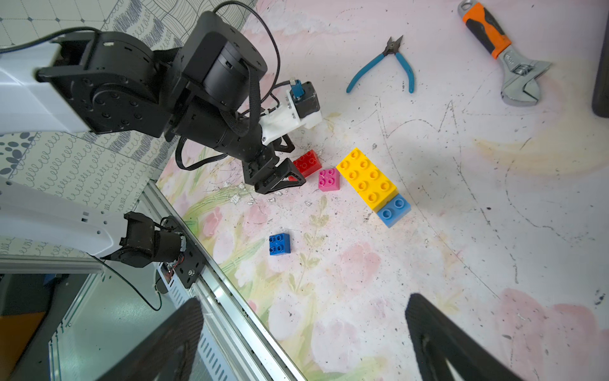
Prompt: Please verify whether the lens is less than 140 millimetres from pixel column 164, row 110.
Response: no

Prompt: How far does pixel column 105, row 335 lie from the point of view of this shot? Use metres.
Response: It's about 0.559 metres away.

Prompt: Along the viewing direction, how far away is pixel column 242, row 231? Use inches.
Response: Pixel column 242, row 231 sits about 17.5 inches away.

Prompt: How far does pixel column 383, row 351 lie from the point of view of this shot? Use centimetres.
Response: Roughly 27.4 centimetres.

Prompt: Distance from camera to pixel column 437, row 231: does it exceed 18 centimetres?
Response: yes

